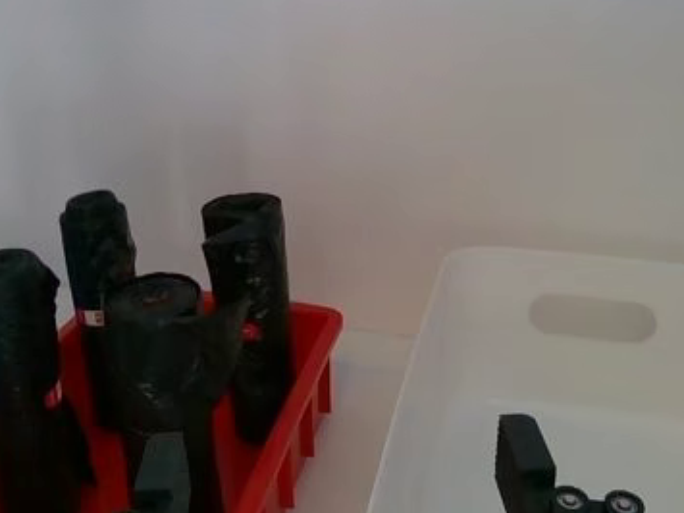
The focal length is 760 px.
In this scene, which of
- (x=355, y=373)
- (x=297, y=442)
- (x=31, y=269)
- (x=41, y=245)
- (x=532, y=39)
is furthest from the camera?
(x=41, y=245)

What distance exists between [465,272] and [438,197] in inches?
3.44

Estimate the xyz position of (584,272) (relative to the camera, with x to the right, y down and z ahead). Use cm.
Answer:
(15.5, 1.0, 48.9)

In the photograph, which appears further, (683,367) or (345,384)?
(345,384)

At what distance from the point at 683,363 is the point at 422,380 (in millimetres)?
189

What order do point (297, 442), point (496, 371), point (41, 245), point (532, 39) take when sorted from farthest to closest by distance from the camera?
point (41, 245) → point (496, 371) → point (532, 39) → point (297, 442)

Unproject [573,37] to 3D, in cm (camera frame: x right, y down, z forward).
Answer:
(14.9, -14.1, 48.3)

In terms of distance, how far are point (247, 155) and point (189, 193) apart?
0.065 metres

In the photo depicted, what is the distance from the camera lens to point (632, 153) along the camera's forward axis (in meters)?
0.509

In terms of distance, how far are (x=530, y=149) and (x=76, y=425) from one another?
0.341m

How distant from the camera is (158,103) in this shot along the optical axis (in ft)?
1.920

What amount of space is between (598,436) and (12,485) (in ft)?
1.154

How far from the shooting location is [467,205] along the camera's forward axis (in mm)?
560

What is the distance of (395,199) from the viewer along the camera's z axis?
0.573 m

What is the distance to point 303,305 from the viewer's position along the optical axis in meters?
0.522

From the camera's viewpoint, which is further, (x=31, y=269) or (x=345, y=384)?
(x=345, y=384)

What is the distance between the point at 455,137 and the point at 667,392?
21.9 centimetres

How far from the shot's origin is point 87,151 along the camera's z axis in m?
0.622

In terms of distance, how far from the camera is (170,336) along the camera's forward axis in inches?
12.96

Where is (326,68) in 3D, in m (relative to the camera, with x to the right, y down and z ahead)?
(-0.011, -0.135, 0.538)

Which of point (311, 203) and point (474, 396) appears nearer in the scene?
point (474, 396)

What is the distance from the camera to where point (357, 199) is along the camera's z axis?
1.906 feet

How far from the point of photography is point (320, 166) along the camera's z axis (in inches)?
22.68
